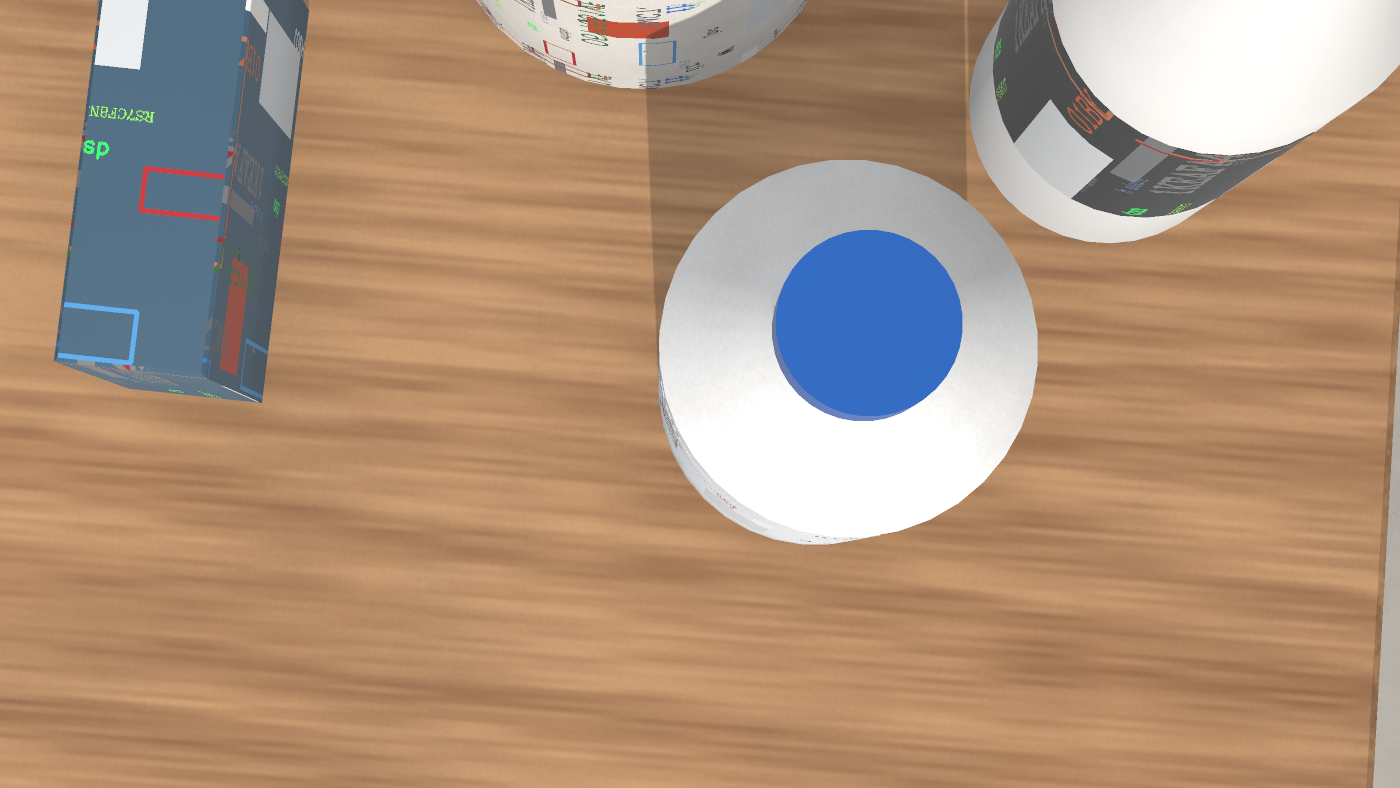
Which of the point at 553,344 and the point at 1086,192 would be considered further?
the point at 553,344

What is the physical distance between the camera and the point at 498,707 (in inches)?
21.35

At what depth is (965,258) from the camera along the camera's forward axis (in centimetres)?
43.8

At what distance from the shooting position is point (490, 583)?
21.43 inches

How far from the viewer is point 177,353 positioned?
1.564 feet

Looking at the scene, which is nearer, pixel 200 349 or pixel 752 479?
pixel 752 479

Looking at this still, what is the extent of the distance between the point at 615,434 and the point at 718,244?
0.110 m

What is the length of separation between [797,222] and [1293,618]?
0.175 metres

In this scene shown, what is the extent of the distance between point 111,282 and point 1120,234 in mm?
208

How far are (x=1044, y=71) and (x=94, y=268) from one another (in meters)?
0.180

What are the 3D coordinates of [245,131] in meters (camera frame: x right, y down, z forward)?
(-0.088, -0.051, 0.491)

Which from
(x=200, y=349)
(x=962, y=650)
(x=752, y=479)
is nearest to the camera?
(x=752, y=479)

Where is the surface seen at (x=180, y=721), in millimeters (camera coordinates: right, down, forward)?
(-110, 70, 541)

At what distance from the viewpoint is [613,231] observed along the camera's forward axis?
1.805 feet

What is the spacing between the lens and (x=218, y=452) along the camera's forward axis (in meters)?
0.545

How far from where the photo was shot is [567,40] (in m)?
0.510

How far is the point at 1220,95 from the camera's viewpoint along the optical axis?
406 millimetres
